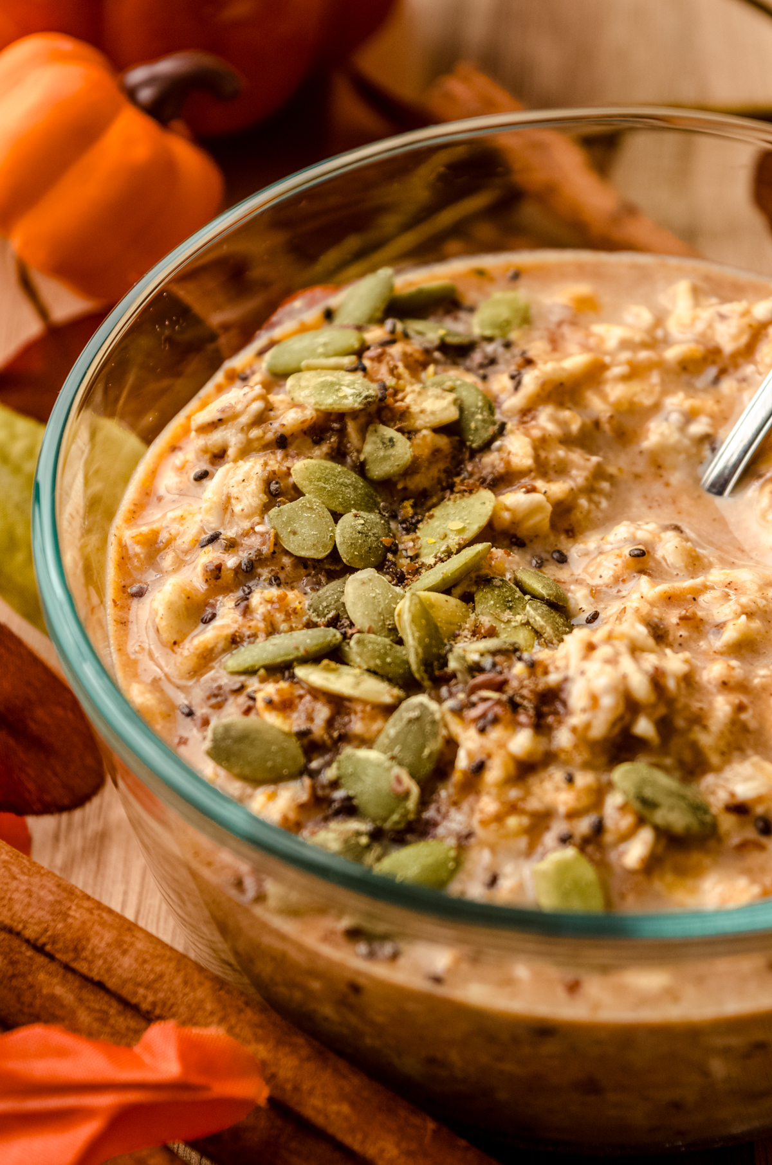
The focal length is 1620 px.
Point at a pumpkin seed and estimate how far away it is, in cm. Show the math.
Position in the image: (282, 649)
Opposite edges: (223, 665), (341, 635)
Size in pixels = sqrt((341 - 223)^2 + (665 - 635)^2) = 122 px
Physical size ≈ 1.3 cm
Distance from the camera = focal length * physical size / size in pixels = 1620 * 1.3 / 122 = 17.3 cm
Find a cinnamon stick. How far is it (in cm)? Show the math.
Position in the image: (552, 169)
Opposite edges: (437, 78), (694, 253)
Size in pixels = sqrt((694 - 437)^2 + (253 - 78)^2) = 311 px
Physical size ≈ 4.5 cm
Distance from the camera = focal length * physical size / size in pixels = 1620 * 4.5 / 311 = 23.4 cm
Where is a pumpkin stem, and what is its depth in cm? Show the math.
Position in the image: (179, 83)
Opposite edges: (125, 91), (236, 72)
Size in pixels = sqrt((236 - 125)^2 + (91 - 72)^2) = 113 px
Physical size ≈ 1.6 cm
Distance from the camera = focal length * physical size / size in pixels = 1620 * 1.6 / 113 = 22.9 cm
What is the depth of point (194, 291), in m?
0.201
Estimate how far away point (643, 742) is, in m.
0.163
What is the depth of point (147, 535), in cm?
18.4
